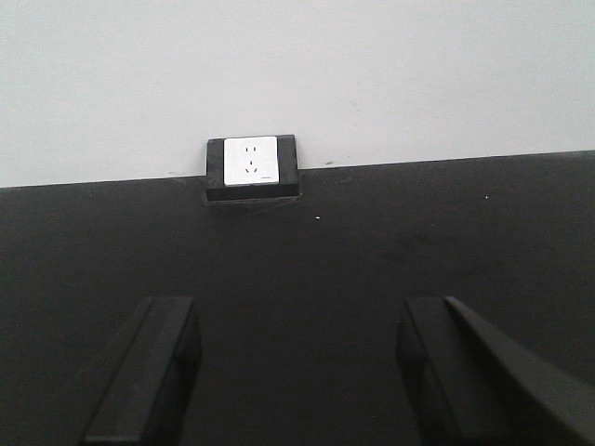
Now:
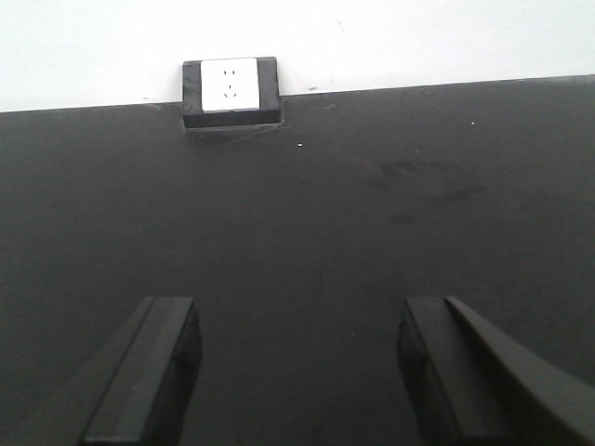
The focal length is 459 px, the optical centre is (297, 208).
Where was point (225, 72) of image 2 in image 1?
[247, 149]
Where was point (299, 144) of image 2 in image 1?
[317, 217]
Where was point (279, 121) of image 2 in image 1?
[297, 194]
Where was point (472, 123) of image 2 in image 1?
[487, 197]
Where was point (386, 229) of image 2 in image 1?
[403, 305]
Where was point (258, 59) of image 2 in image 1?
[278, 137]
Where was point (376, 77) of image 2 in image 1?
[390, 152]
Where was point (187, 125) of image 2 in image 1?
[209, 198]
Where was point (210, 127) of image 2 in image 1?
[232, 200]
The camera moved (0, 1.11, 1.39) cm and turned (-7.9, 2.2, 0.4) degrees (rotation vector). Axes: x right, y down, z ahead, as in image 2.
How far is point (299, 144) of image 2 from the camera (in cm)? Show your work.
Same point in image 1: (317, 217)
Lens distortion: small
With the camera's turn undone = (317, 217) rotated by (7.9, -2.2, -0.4) degrees = (299, 153)
Disparity in y = 153 - 144 = 9 px, too small to triangulate
Depth by eye: about 65.5 cm
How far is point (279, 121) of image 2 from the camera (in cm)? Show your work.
Same point in image 1: (297, 194)
Lens distortion: small
With the camera's turn undone = (297, 194) rotated by (7.9, -2.2, -0.4) degrees = (279, 130)
Disparity in y = 130 - 121 = 9 px, too small to triangulate
Depth by eye: about 70.0 cm
